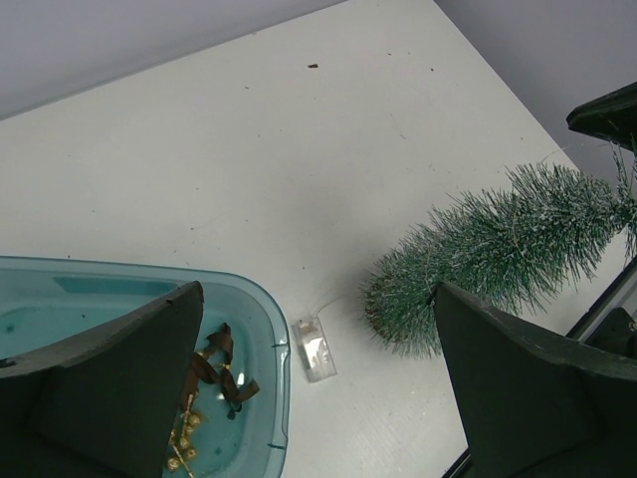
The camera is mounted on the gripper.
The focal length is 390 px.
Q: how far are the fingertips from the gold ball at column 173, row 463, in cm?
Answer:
Approx. 37.9 centimeters.
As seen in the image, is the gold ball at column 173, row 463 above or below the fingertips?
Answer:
Below.
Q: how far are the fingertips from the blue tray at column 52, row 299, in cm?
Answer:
Approx. 42.9 centimeters.
